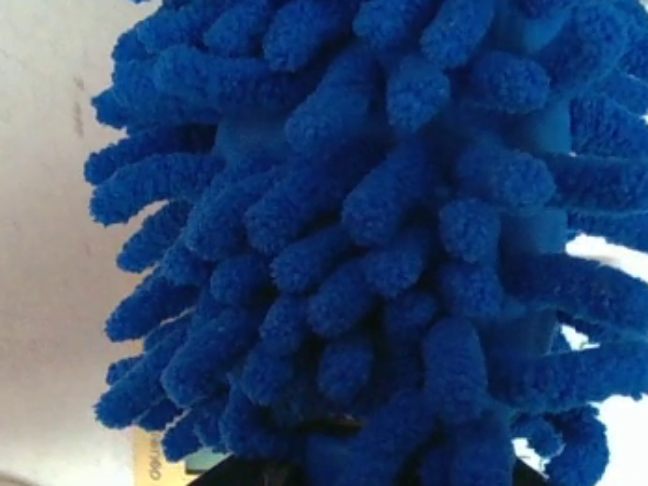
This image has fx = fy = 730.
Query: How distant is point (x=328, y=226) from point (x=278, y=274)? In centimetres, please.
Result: Taking depth into account, point (x=278, y=274) and point (x=328, y=226) are 0.9 cm apart.
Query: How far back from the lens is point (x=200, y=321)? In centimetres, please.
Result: The distance from the camera to point (x=200, y=321) comes out to 10.6 cm.
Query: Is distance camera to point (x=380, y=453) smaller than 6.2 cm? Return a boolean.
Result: false
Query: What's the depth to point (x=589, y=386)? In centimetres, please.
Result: The camera is separated from point (x=589, y=386) by 8.9 cm.
